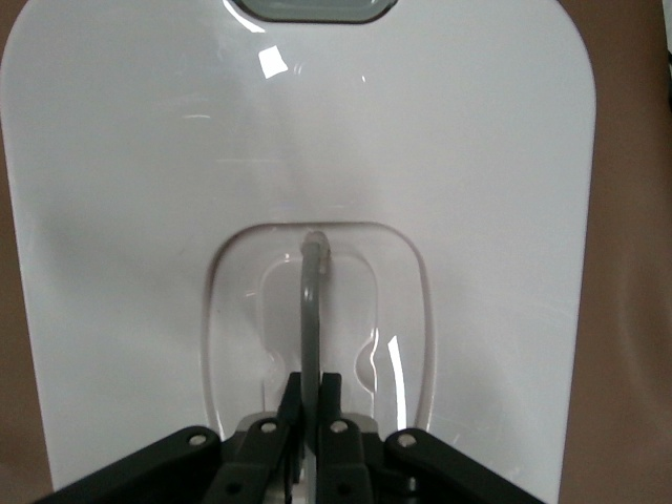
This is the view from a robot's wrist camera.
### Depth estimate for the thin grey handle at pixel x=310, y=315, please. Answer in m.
0.149

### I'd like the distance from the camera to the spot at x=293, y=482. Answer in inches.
5.1

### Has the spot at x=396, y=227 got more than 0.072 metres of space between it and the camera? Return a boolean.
True

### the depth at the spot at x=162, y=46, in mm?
153

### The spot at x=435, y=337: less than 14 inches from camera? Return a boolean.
True

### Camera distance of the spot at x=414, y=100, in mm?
163

